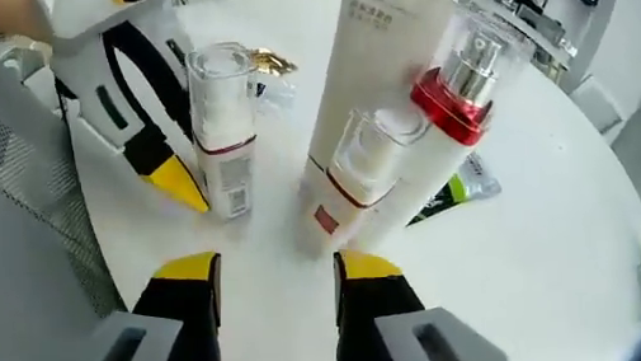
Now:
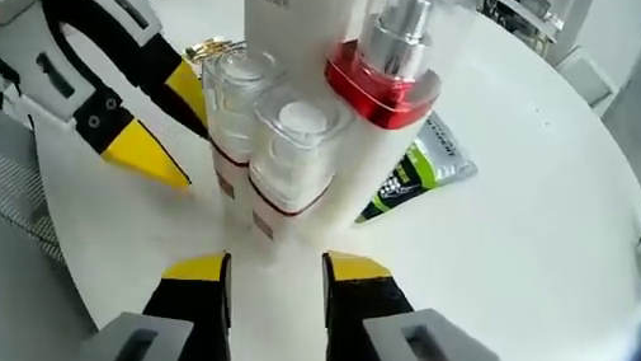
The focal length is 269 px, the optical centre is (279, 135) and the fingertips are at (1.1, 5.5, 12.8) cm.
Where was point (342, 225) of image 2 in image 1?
[396, 226]
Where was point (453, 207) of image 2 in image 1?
[478, 220]
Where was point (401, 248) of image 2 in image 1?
[429, 254]
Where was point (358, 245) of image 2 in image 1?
[377, 247]
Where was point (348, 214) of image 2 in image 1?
[403, 216]
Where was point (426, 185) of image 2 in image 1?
[457, 199]
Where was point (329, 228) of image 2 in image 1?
[380, 230]
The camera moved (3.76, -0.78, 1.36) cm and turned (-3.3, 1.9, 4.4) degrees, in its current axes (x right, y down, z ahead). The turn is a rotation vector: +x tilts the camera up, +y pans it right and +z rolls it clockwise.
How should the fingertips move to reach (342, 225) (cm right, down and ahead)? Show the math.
Match in image 1: (396, 226)
Lens distortion: too large to triangulate
Estimated depth ≈ 15.2 cm
Right of the camera ≈ 3.8 cm
Down from the camera ≈ 5.4 cm
Offset = (right, down, depth) - fingertips = (3.8, 5.4, 15.2) - (1.1, 5.5, 12.8) = (2.7, -0.1, 2.4) cm
Is that point where the fingertips would close? no
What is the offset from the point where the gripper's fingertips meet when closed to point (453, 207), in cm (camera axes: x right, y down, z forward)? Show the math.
Match in image 1: (478, 220)
Lens distortion: too large to triangulate
Estimated depth ≈ 19.3 cm
Right of the camera ≈ 15.3 cm
Down from the camera ≈ 6.4 cm
Offset = (right, down, depth) - fingertips = (15.3, 6.4, 19.3) - (1.1, 5.5, 12.8) = (14.2, 0.9, 6.5) cm
Is that point where the fingertips would close? no
